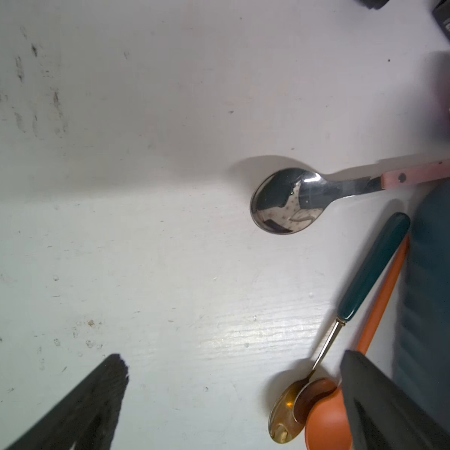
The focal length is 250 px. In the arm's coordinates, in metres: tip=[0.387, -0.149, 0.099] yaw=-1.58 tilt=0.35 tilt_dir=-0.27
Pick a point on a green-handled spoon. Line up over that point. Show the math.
Green-handled spoon: at (284, 427)
Going straight down, the gripper lands at: (226, 279)
Gap right in the picture ≈ 0.044 m
Gap up in the picture ≈ -0.113 m
Picture right, in the arm's axes = (cos(yaw), sin(yaw)) = (cos(-1.58), sin(-1.58)) = (-0.009, -1.000)
Picture up, in the arm's axes = (-sin(yaw), cos(yaw)) = (1.000, -0.009)
Move = gap right * picture right + gap up * picture up = 0.044 * (-0.009, -1.000) + (-0.113) * (1.000, -0.009) = (-0.113, -0.043) m
New position = tip + move = (0.387, -0.149) + (-0.113, -0.043) = (0.274, -0.192) m
Length of the move = sqrt((-0.113)^2 + (-0.043)^2) = 0.121 m
Lined up to begin with (within 0.02 m)? 0.121 >= 0.02, so no
